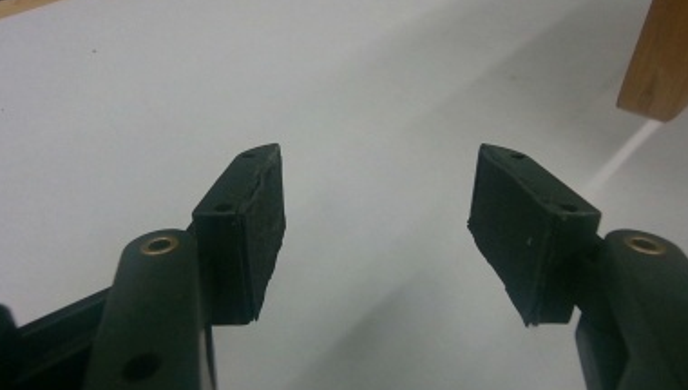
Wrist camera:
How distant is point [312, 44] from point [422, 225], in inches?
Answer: Approximately 6.1 inches.
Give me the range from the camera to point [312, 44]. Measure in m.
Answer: Approximately 0.256 meters.
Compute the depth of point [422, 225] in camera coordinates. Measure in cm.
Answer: Approximately 16.3 centimeters.
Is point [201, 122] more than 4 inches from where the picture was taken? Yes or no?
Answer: Yes.
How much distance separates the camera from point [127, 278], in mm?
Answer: Approximately 66 millimeters.
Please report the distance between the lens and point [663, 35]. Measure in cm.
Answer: Approximately 16.8 centimeters.
